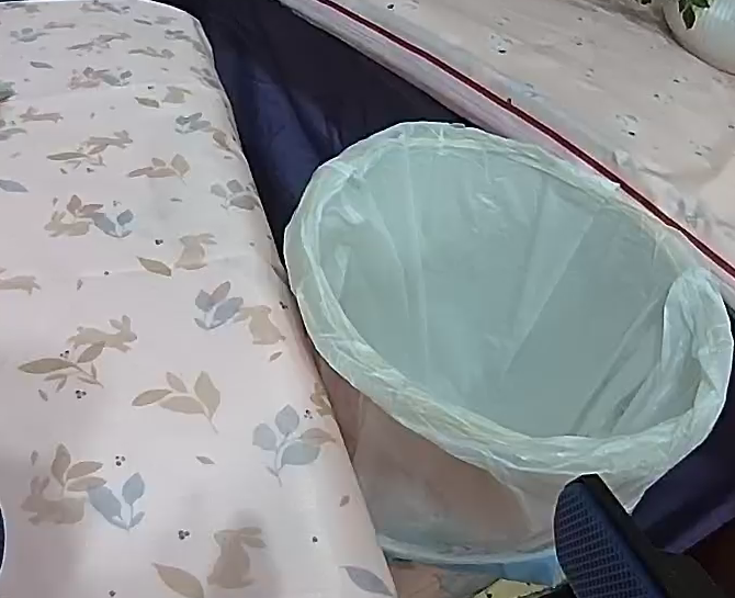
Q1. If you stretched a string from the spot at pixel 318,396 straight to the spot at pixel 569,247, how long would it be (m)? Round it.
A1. Around 0.25 metres, point to point.

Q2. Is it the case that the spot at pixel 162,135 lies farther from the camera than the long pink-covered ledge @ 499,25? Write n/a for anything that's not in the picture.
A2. No

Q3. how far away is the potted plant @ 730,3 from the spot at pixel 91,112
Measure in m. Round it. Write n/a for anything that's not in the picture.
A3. Just about 0.67 metres.

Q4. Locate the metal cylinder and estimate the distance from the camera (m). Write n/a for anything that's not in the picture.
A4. n/a

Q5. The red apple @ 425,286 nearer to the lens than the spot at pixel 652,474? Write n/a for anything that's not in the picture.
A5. n/a

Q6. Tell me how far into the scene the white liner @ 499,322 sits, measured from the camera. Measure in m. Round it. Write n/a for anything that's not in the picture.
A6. Roughly 0.51 metres.

